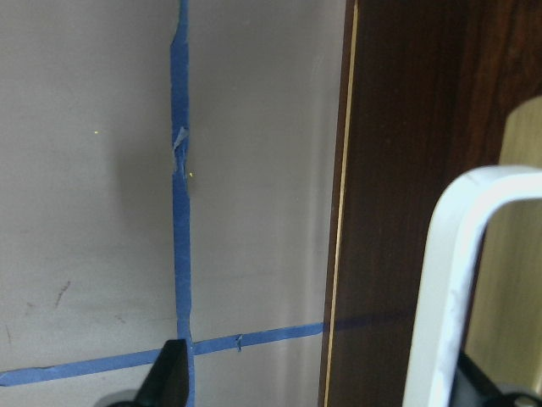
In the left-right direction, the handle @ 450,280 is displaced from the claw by 4.7 cm to the right.
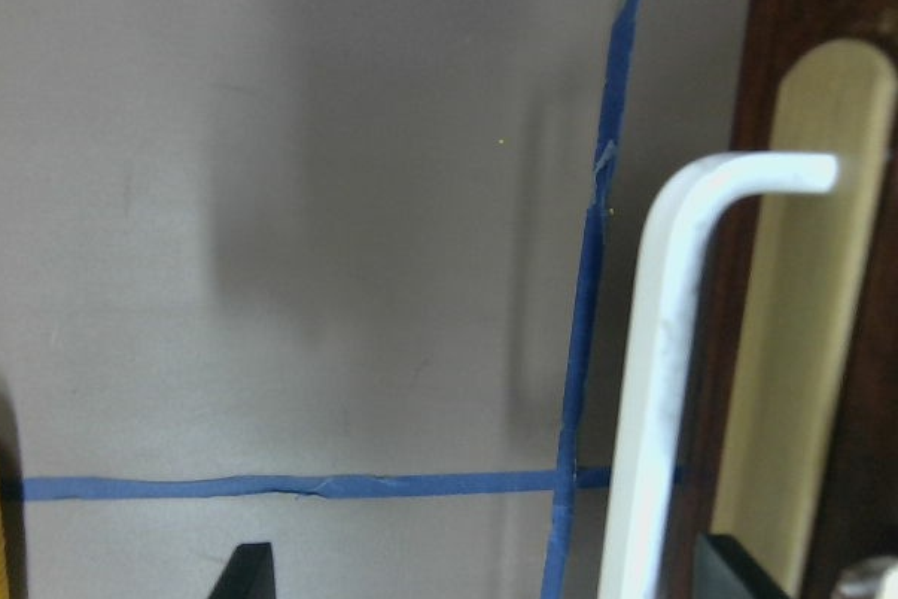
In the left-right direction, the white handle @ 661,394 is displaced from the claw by 3.5 cm to the right.
